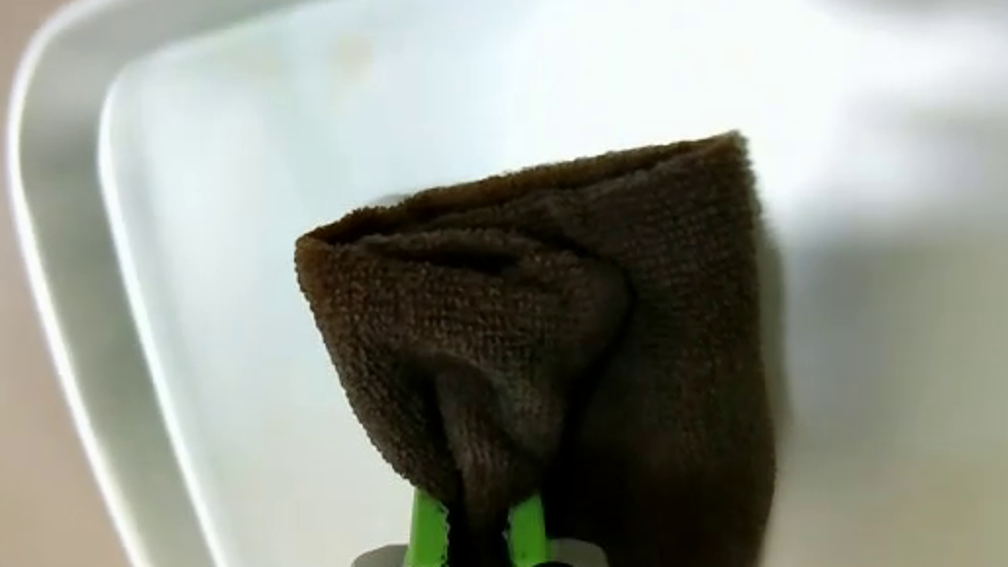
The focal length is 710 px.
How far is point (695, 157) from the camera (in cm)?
11.3
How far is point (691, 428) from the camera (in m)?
0.12
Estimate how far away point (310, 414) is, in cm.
19.0
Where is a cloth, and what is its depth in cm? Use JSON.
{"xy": [589, 303], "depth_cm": 11.4}
